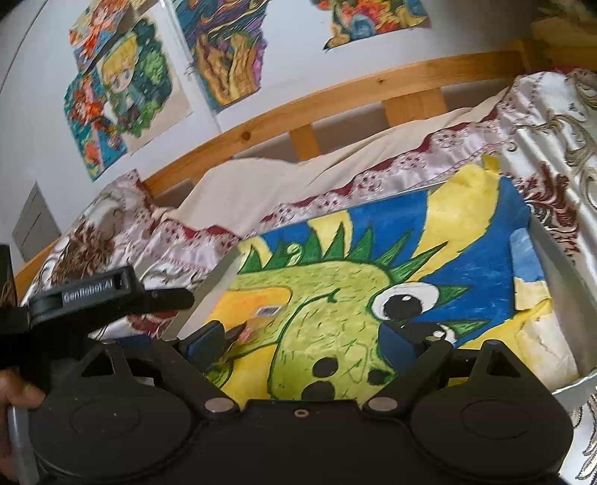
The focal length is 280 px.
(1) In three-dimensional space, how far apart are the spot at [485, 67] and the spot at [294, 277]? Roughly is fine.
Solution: The spot at [485, 67] and the spot at [294, 277] sit about 21 in from each other.
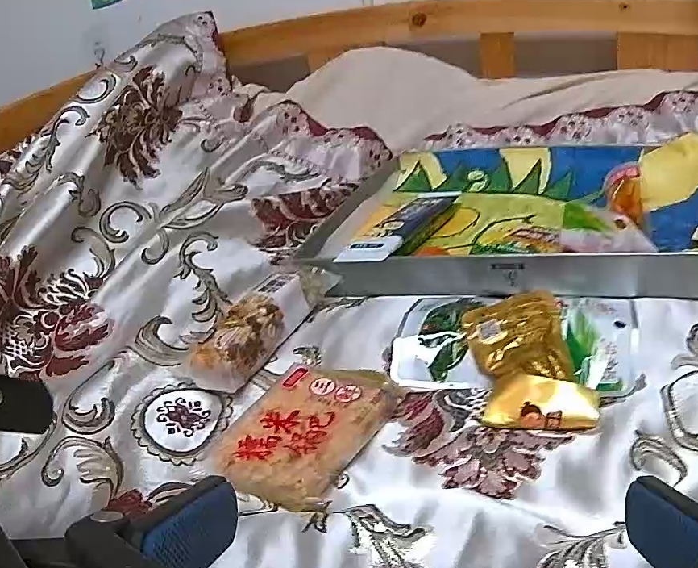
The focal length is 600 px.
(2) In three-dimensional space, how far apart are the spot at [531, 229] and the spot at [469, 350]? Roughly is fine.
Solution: The spot at [531, 229] and the spot at [469, 350] sit about 7 in from each other.
